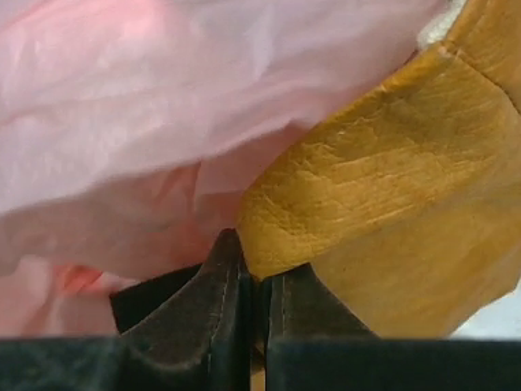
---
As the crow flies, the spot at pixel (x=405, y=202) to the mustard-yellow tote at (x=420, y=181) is 0.6 cm.
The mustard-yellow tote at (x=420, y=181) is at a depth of 11.8 cm.
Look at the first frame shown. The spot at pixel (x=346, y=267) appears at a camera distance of 13.5 cm.
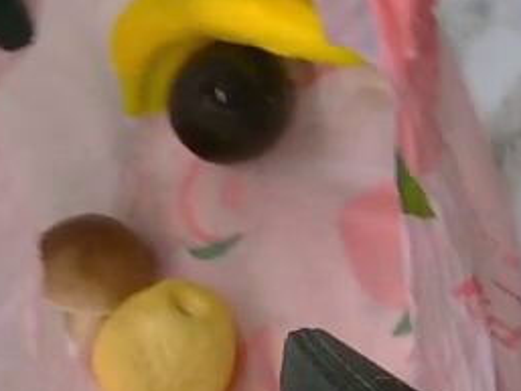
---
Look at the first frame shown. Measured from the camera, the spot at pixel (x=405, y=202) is 11.7 cm away.
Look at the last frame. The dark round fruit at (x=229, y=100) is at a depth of 41.2 cm.
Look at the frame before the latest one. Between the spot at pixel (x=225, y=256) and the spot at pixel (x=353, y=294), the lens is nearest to the spot at pixel (x=225, y=256).
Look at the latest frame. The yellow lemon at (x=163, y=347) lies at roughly 39.8 cm from the camera.
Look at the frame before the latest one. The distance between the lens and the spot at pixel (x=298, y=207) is 11.1 cm.
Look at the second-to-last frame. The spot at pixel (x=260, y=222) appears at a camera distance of 11.4 cm.
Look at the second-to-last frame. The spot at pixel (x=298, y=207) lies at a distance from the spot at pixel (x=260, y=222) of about 0.9 cm.
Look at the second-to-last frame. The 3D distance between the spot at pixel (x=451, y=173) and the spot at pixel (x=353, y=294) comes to 4.3 cm.
